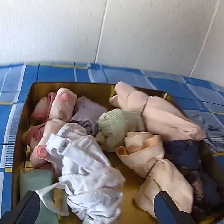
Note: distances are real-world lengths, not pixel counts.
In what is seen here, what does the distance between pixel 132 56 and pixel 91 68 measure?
140 mm

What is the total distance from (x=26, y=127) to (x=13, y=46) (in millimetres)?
279

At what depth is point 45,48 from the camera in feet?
1.507

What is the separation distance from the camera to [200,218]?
208 millimetres

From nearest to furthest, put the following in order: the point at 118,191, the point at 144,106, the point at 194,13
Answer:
the point at 118,191
the point at 144,106
the point at 194,13

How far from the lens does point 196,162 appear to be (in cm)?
25.0

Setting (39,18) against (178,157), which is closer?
(178,157)

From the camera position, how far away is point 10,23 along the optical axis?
0.377 m

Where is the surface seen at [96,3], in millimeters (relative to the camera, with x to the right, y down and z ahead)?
(-32, -287, 412)

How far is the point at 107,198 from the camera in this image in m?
0.187

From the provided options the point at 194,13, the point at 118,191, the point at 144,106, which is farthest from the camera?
the point at 194,13

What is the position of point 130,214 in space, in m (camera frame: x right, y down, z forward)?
(0.030, 0.145, 0.230)

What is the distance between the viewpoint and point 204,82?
28.00 inches

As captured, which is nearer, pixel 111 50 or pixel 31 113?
pixel 31 113

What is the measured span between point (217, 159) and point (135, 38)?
398 millimetres

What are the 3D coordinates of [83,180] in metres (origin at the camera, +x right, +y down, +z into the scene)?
(-0.033, 0.079, 0.196)

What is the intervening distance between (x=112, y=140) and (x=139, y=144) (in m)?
0.042

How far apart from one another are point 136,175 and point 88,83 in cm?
20.2

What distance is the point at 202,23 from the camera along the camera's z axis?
1.756ft

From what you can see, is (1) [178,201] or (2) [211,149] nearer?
(1) [178,201]

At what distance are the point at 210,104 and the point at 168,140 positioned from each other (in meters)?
0.387

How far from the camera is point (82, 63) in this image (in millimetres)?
527

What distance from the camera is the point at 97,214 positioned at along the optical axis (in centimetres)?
18.3
